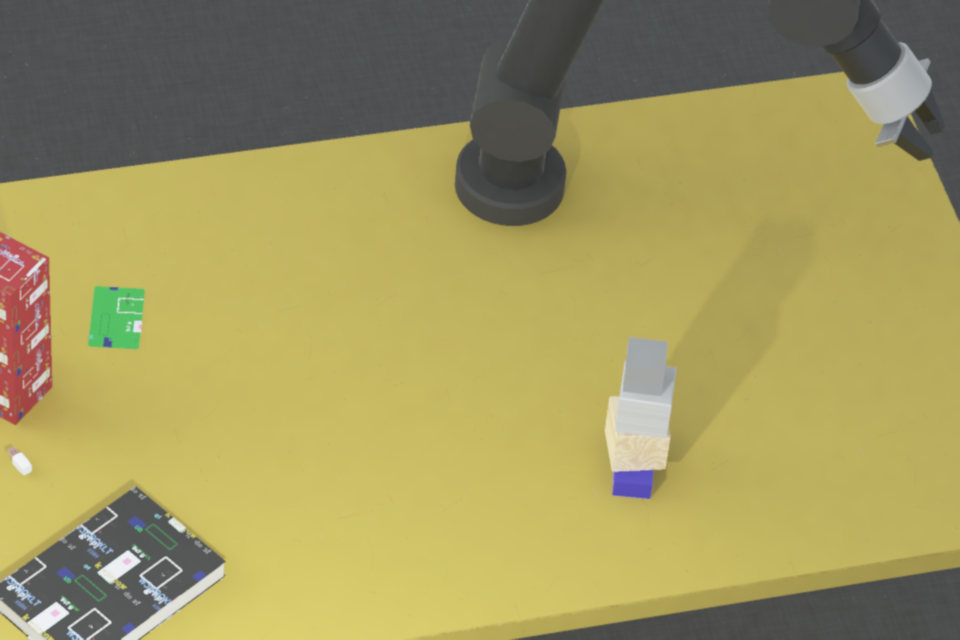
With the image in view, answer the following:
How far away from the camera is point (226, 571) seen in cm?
391.6

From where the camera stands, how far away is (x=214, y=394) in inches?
160.29

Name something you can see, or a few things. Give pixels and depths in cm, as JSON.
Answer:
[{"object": "block", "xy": [645, 366], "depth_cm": 390.9}, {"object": "cube", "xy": [646, 409], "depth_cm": 393.8}]

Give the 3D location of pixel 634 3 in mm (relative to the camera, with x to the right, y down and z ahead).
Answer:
(226, -463, 5713)

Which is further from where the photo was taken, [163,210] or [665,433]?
[163,210]

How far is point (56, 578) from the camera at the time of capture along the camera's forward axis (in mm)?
3866

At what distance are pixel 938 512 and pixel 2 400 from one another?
3.183ft

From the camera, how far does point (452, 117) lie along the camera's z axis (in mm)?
5531

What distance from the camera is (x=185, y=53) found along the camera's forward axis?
5.582 metres

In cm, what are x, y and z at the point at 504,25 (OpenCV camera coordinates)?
(3.6, -42.7, 566.4)

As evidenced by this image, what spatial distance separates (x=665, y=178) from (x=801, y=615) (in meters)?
0.865

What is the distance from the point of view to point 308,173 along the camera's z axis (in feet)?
14.087

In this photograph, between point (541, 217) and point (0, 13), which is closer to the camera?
point (541, 217)

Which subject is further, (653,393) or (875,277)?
(875,277)

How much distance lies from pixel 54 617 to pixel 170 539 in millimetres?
150

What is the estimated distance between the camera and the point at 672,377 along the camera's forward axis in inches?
155.69

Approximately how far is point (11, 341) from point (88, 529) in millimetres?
205

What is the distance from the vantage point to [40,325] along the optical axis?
13.021 feet
